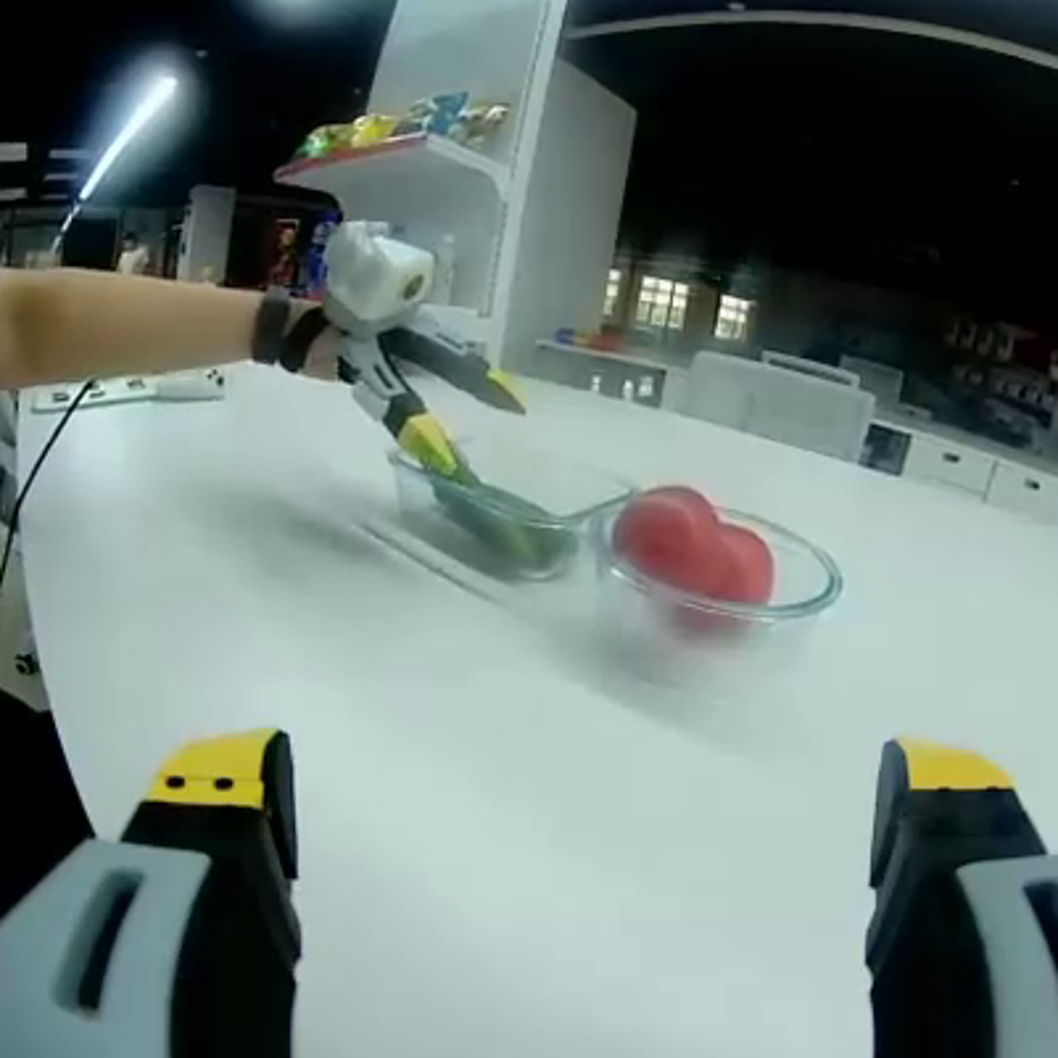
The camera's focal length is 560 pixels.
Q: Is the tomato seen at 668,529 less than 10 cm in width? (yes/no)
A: yes
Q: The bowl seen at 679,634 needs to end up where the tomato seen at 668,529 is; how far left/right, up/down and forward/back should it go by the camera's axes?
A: left by 1.2 cm, then up by 6.8 cm, then back by 2.7 cm
